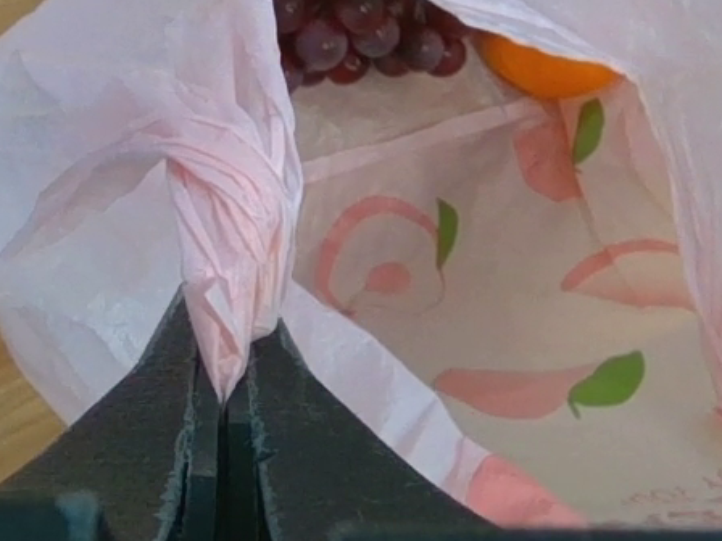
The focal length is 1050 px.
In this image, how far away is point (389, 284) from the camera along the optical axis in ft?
1.488

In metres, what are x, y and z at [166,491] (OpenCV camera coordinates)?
(-0.015, 0.016, 0.079)

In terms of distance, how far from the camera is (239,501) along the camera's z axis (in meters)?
0.078

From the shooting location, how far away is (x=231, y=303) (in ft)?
0.395

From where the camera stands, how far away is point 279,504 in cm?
7.8

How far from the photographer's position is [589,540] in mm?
35

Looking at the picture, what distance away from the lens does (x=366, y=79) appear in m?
0.461

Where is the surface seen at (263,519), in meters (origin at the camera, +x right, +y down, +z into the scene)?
(-0.007, 0.017, 0.075)

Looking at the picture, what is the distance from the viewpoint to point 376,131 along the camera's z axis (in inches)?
18.36

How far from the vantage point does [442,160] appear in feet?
1.560

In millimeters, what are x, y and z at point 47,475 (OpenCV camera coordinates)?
(-25, 16, 82)

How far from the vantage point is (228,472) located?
9.0 centimetres
